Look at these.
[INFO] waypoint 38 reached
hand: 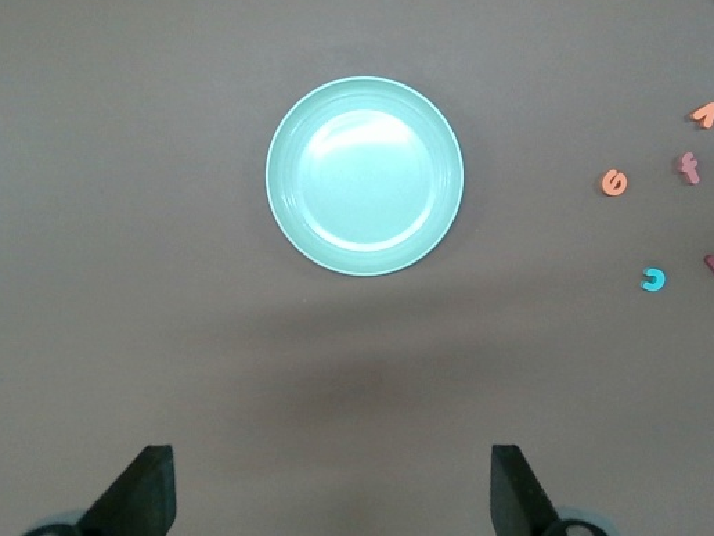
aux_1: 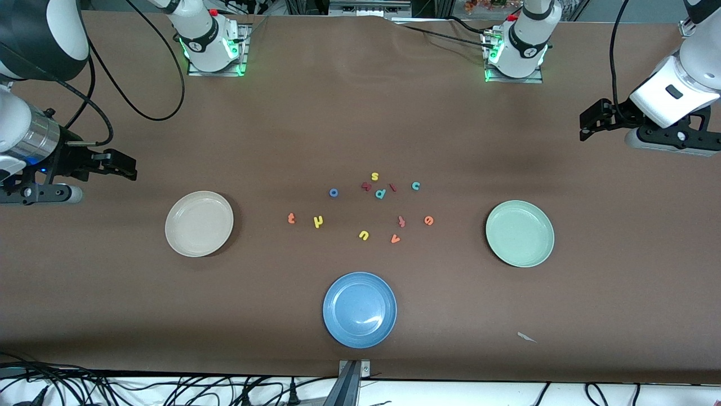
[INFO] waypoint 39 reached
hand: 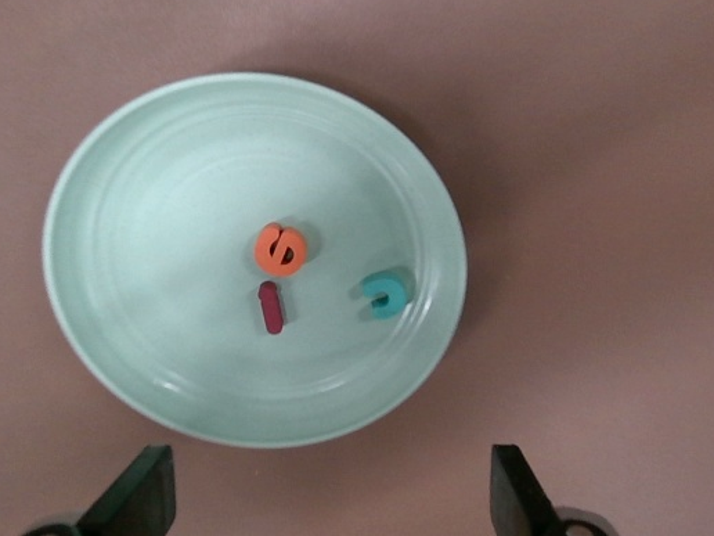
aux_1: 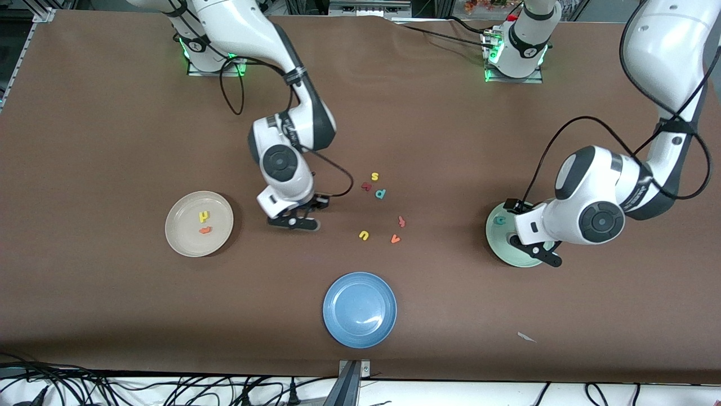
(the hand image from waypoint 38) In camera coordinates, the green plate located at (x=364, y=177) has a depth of 55 centimetres.
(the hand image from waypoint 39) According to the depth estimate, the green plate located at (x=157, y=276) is 27 centimetres from the camera.
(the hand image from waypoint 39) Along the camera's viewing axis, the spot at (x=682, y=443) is 35 centimetres out.
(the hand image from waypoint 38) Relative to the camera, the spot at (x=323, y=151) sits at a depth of 55 centimetres.
